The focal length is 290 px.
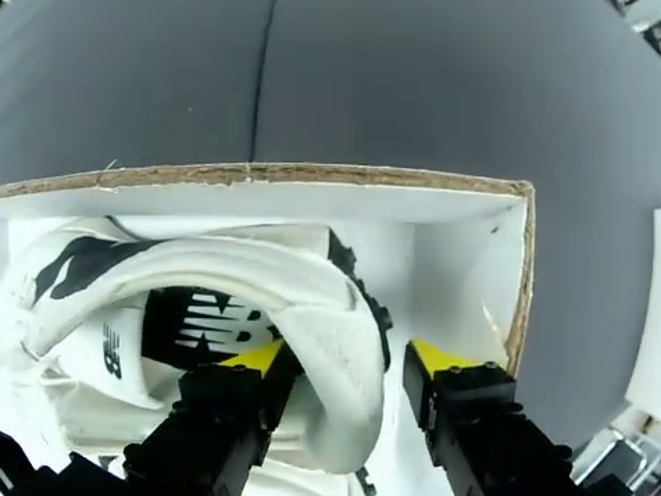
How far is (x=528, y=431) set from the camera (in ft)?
0.173

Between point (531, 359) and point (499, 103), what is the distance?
0.215 meters

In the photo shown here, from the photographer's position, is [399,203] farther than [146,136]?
No

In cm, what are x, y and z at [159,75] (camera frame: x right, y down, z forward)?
(-12.3, -11.7, 15.3)

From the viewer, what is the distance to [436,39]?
0.535 feet

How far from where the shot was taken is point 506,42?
0.545 feet

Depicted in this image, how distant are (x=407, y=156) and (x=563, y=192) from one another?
5.75 inches

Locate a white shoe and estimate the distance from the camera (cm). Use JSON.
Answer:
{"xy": [324, 349], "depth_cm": 9.1}

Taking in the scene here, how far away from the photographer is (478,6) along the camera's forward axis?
160mm

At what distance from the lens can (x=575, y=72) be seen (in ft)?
0.568

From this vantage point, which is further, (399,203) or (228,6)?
(228,6)

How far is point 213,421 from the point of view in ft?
0.216

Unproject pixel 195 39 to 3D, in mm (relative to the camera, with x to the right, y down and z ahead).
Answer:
(-99, -143, 151)

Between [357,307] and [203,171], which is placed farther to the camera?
[357,307]

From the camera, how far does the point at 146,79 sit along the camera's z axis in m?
0.152

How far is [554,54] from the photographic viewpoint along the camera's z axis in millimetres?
170

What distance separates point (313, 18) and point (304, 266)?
0.171m

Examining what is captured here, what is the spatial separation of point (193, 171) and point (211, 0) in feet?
0.624
